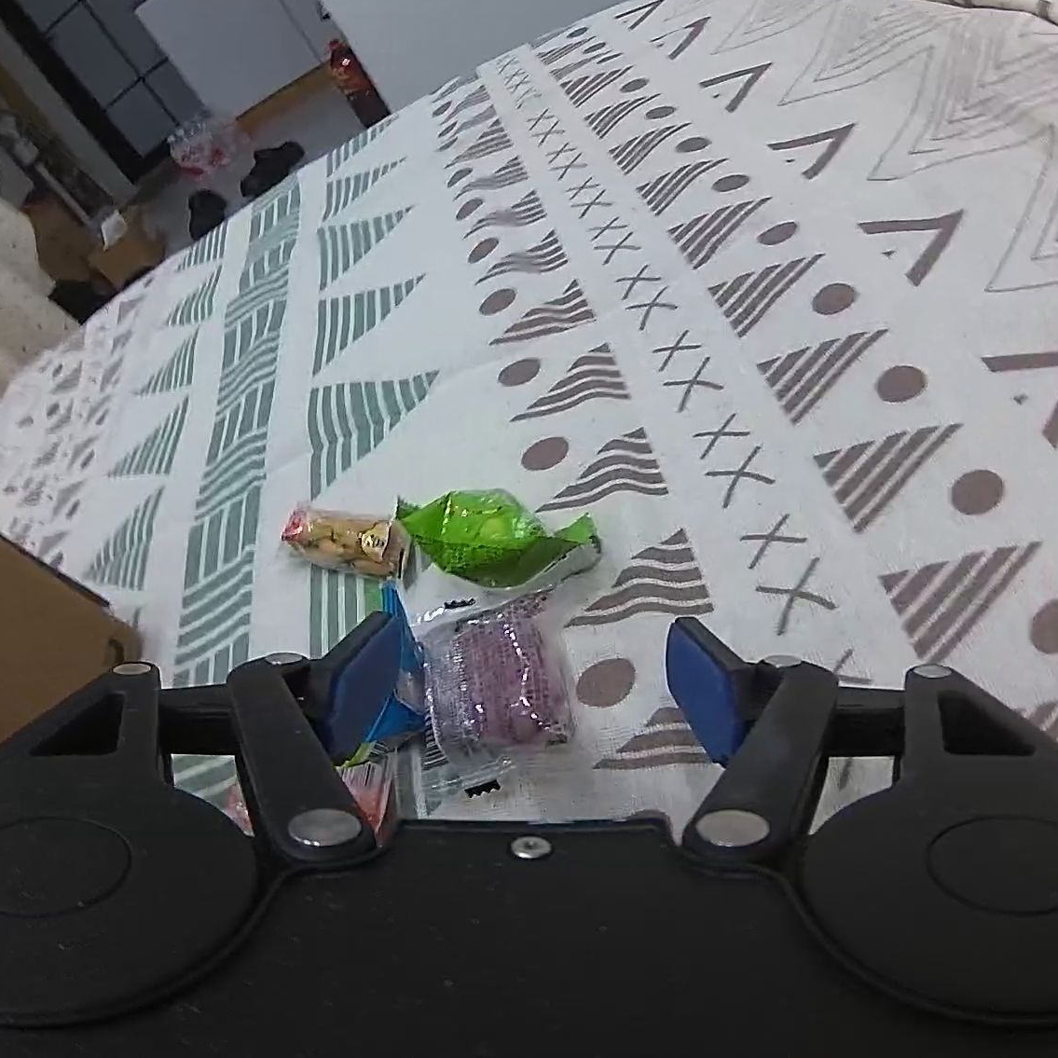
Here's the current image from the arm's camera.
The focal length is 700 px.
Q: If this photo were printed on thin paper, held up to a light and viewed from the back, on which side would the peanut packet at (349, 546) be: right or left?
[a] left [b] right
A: [b]
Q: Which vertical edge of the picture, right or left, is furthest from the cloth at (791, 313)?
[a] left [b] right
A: [a]
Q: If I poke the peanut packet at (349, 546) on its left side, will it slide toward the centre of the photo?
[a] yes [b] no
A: [a]
